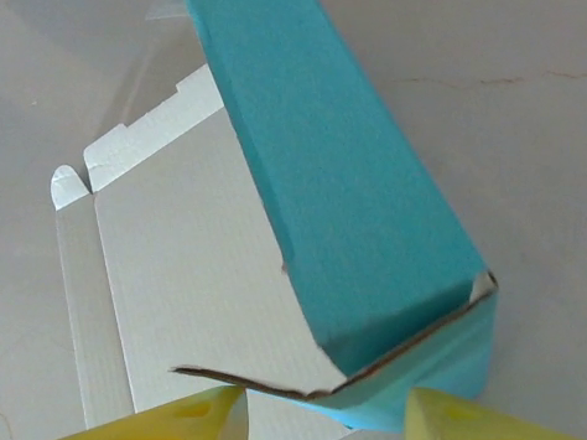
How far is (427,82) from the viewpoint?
232 mm

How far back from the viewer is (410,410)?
86mm

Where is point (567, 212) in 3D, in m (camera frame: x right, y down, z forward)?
(0.108, -0.003, 0.186)

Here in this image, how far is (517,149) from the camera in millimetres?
203

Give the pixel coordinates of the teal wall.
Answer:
(336,186)

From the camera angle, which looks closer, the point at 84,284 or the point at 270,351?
the point at 270,351

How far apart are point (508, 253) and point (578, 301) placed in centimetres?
3.1

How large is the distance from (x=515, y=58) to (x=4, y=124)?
1.162 ft

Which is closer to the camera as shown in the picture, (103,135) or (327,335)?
(327,335)

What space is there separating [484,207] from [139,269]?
7.16 inches

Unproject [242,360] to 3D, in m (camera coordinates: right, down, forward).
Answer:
(-0.024, 0.065, 0.225)

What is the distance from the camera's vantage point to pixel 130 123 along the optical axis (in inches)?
12.38

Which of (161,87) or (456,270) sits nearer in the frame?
(456,270)

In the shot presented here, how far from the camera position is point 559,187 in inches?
7.49

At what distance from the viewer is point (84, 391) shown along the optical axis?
259 millimetres

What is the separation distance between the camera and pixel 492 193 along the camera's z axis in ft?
0.66

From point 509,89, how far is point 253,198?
0.435ft

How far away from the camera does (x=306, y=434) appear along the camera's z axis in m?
0.20
